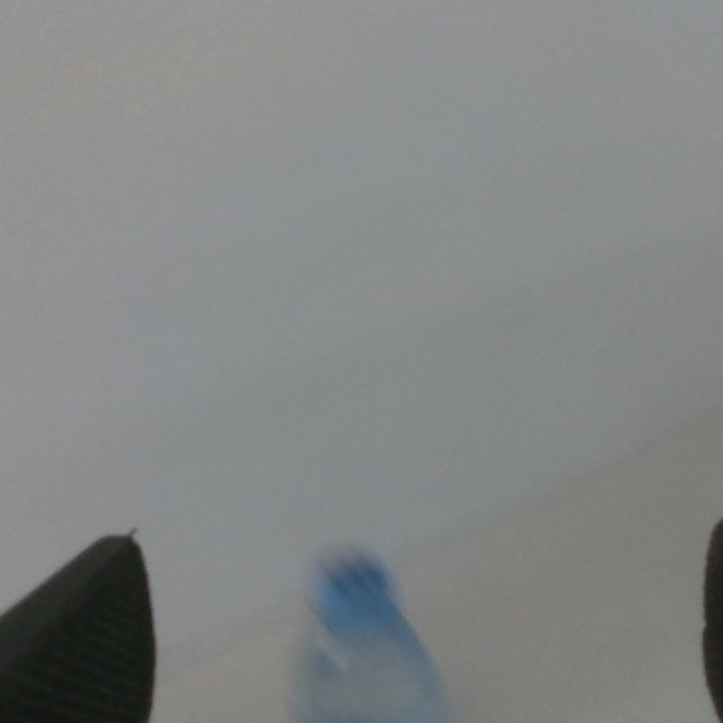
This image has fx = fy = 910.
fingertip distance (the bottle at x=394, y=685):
17.7in.
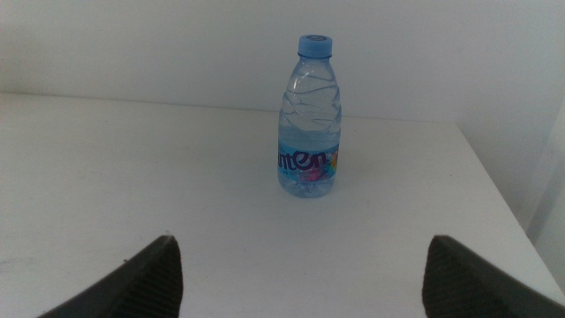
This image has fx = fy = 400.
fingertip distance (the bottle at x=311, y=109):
11.2in.
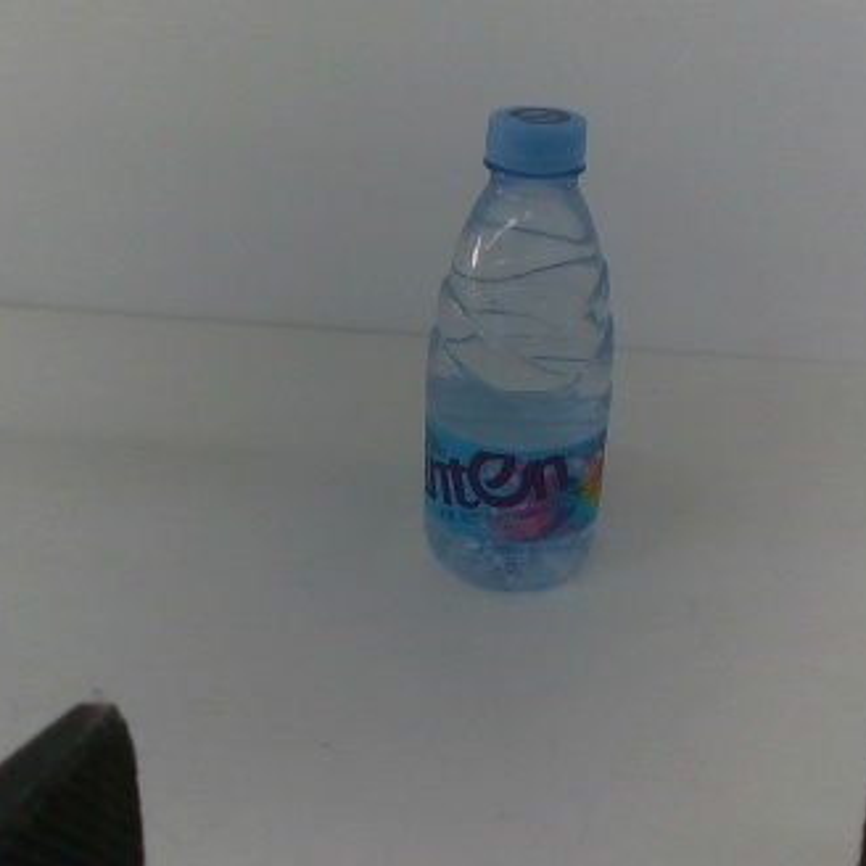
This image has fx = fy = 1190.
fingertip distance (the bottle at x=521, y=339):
11.2in.
